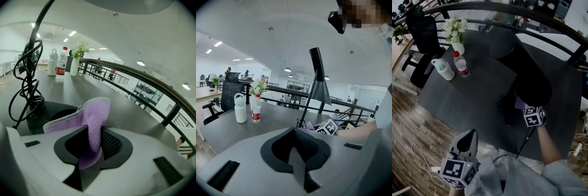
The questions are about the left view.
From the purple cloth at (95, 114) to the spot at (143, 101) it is 0.573 m.
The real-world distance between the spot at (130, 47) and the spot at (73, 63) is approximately 4.246 m.
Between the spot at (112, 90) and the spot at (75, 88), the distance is 0.329 m.
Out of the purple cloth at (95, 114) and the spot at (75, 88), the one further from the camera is the spot at (75, 88).
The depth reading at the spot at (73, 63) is 0.469 m.
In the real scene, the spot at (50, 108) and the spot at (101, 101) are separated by 0.129 m, point to point.
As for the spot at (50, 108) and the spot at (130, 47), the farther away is the spot at (130, 47).
